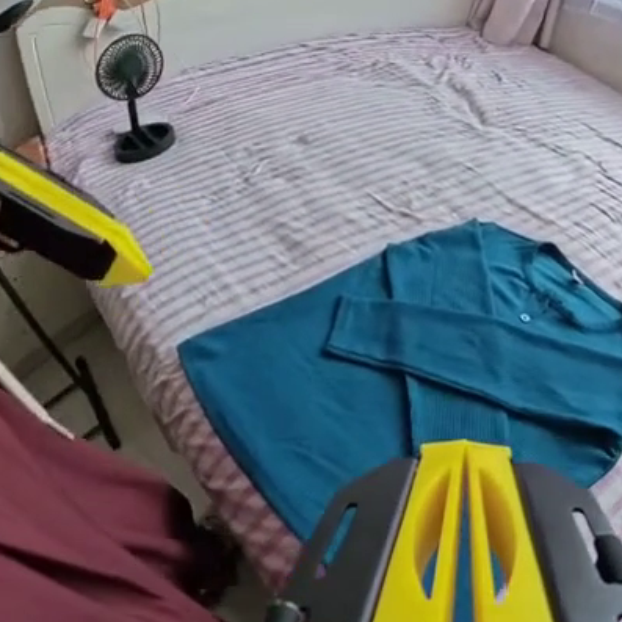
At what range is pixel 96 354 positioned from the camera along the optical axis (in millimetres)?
1833

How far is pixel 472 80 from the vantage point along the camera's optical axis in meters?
1.794

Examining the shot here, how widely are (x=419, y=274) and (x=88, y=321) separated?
1573 millimetres

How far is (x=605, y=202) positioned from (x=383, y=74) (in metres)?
1.105

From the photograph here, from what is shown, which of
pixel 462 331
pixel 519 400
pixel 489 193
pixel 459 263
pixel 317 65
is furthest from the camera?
pixel 317 65

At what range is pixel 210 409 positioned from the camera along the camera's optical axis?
0.747 meters

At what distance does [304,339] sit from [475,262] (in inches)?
16.36

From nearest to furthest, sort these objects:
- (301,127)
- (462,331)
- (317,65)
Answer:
(462,331), (301,127), (317,65)

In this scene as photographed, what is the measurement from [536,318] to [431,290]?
0.737ft

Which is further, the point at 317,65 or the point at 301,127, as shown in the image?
the point at 317,65

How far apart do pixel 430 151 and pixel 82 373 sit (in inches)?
58.40

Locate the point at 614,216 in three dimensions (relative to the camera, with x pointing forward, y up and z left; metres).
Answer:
(1.081, 0.330, -0.833)

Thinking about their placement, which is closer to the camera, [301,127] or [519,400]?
[519,400]

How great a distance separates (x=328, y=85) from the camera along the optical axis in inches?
68.35

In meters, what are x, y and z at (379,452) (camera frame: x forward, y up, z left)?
(0.652, -0.214, -0.101)

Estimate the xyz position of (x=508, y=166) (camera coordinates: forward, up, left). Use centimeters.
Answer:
(127.3, 47.5, -56.5)

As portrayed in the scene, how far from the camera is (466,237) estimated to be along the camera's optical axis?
100.6 centimetres

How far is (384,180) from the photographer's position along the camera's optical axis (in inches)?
48.20

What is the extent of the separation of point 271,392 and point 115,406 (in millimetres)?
1145

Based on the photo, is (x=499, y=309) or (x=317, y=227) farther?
(x=317, y=227)

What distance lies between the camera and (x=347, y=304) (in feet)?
2.906

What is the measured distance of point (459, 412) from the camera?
0.688 metres

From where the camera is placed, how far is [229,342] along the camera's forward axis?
852 millimetres
